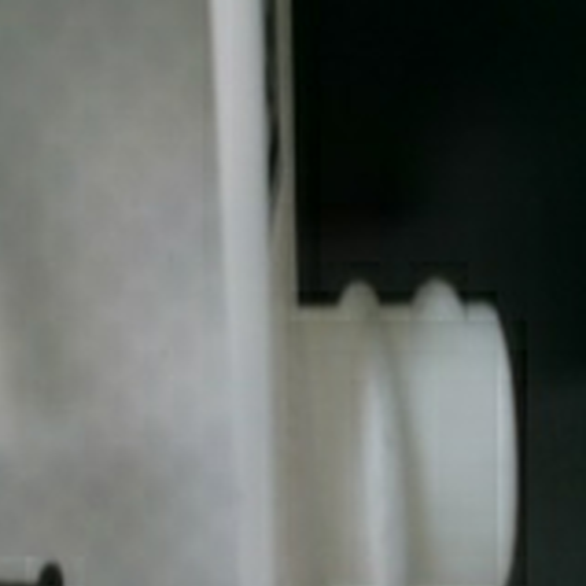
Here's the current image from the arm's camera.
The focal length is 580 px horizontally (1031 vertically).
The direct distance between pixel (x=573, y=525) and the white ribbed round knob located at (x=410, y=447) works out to 58 mm.
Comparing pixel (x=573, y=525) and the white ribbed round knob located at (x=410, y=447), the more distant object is pixel (x=573, y=525).
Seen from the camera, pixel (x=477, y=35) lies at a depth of 89 mm.
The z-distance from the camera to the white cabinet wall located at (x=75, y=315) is 100 mm.
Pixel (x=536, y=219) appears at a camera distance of 94 mm.
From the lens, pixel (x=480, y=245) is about 95 mm away.
